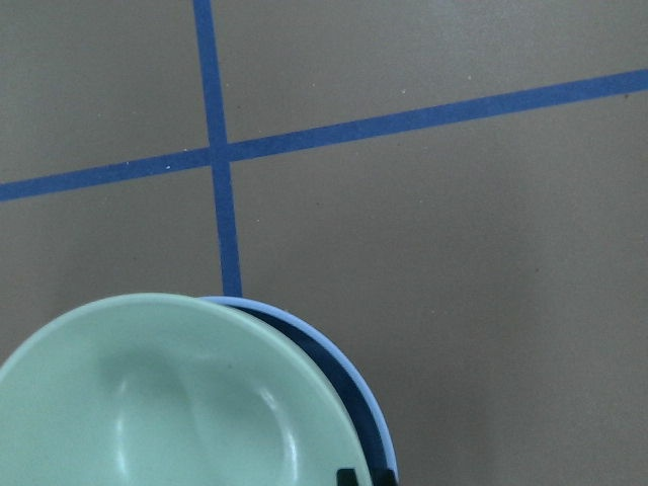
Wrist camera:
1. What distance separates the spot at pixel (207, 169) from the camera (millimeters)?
Its depth is about 246 millimeters.
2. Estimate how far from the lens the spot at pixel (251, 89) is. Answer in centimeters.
I'd say 24.6 centimeters.
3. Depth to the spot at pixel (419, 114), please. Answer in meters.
Somewhere near 0.232 meters.
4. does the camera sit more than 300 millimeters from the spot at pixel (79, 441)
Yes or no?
no
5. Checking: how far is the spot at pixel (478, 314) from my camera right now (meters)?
0.219 meters from the camera.
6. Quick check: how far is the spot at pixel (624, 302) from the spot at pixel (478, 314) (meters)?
They're about 0.064 meters apart.
